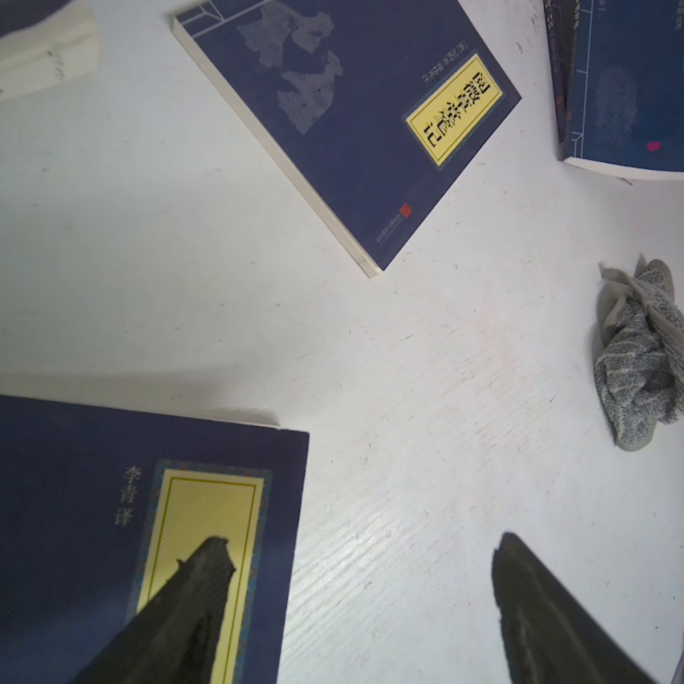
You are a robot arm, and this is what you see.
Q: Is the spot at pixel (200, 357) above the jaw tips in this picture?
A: yes
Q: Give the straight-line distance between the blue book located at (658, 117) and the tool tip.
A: 397 millimeters
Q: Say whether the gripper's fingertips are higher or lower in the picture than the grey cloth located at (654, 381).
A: lower
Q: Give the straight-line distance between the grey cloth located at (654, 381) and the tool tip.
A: 292 millimeters
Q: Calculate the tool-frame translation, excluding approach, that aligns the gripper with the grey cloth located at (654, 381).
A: 218 millimeters to the right and 70 millimeters down
